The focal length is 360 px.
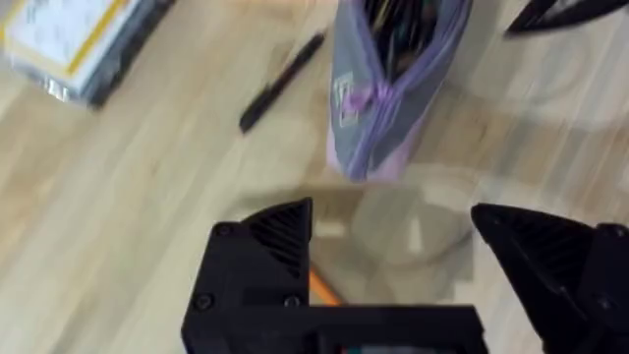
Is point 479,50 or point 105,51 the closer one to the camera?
point 105,51

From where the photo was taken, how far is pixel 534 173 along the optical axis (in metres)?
0.340

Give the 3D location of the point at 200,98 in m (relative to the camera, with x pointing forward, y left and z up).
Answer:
(0.364, 0.113, 0.083)

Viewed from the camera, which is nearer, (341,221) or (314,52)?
(341,221)

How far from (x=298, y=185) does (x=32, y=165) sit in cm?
26.8

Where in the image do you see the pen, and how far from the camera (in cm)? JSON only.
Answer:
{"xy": [321, 287], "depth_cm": 32.7}

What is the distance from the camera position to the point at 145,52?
374 mm

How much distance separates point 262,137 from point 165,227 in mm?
128

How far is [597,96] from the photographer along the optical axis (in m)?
0.349

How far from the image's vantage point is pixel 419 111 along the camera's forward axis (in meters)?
0.308

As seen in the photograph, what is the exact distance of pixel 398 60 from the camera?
0.330m

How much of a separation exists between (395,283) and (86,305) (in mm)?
291

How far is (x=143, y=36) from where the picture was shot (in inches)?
14.50

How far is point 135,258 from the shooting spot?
0.343 m

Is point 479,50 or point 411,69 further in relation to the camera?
point 479,50

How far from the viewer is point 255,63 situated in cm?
36.7

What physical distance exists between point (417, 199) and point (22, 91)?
1.369ft

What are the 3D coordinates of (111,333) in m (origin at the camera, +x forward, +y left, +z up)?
(0.335, 0.187, -0.143)
